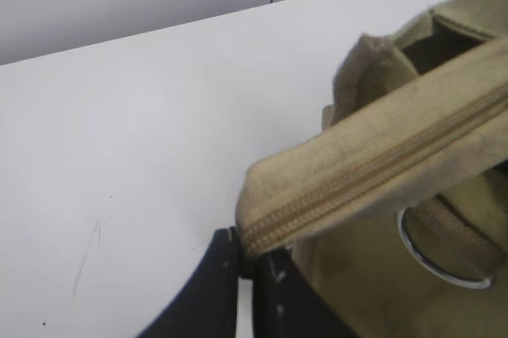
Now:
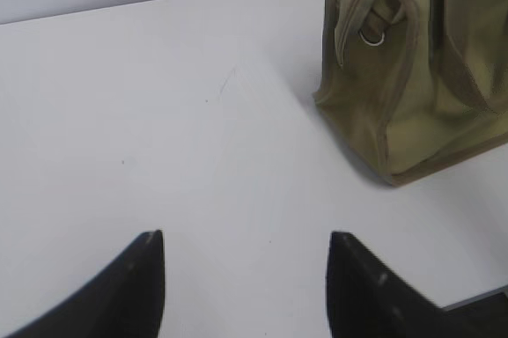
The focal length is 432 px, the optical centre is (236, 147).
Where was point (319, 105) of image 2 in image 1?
hidden
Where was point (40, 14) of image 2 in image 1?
out of view
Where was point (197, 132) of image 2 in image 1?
out of view
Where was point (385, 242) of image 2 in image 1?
out of view
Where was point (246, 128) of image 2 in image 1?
out of view
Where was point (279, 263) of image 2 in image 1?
out of view
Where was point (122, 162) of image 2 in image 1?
out of view
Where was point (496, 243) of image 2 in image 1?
out of view
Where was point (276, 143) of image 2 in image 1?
out of view
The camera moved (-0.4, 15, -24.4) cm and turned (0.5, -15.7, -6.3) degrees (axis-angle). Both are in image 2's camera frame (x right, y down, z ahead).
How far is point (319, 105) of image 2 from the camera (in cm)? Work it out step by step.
Match in image 1: hidden, so can't triangulate
Depth by eye ~ 48.4 cm
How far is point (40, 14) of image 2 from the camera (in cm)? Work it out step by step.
Match in image 1: out of view, so can't triangulate
Depth by eye ~ 64.6 cm
